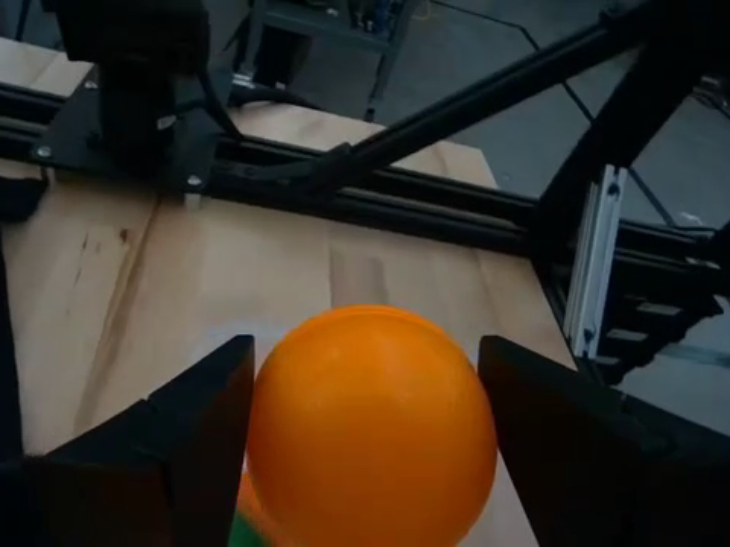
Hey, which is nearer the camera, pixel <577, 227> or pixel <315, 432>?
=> pixel <315, 432>
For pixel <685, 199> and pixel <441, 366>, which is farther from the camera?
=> pixel <685, 199>
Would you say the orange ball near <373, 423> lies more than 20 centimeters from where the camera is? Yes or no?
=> no
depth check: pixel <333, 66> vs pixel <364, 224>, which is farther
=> pixel <333, 66>
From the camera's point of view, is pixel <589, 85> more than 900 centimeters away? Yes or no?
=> no
